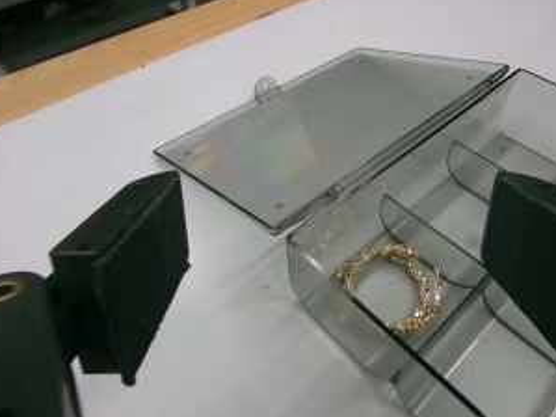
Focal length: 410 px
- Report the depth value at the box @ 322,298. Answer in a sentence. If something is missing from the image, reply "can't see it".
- The box @ 322,298 is at a depth of 16.2 cm.
